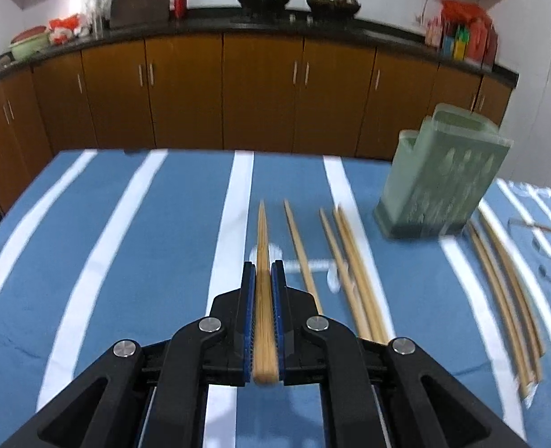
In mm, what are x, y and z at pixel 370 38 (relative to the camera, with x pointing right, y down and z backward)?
(489, -906, -1094)

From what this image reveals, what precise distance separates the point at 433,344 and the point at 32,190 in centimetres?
53.5

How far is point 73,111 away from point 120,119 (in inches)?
12.45

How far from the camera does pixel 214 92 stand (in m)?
1.230

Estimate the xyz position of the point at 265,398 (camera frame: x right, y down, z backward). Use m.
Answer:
(-0.006, 0.126, -0.172)

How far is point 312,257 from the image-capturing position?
0.275m

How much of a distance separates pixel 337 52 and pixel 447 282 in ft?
4.120

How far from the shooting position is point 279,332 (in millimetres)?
75

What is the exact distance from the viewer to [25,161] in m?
1.037

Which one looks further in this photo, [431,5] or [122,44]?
[431,5]

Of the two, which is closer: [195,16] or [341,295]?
[341,295]

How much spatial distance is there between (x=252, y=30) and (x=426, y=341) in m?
1.306

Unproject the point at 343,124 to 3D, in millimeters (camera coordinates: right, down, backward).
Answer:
(379, -535, -1422)

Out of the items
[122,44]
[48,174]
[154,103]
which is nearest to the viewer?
[48,174]

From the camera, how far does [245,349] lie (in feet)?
0.222

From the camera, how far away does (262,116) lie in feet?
4.443

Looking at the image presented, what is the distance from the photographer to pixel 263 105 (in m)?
1.309

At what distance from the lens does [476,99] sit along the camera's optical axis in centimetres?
131.2

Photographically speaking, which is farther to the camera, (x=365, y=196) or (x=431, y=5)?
(x=431, y=5)

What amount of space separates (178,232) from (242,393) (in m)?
0.175

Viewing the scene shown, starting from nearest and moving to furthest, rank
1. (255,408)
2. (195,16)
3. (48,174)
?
(255,408)
(48,174)
(195,16)

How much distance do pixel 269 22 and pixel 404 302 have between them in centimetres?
136.5

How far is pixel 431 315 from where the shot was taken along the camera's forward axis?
0.230 meters
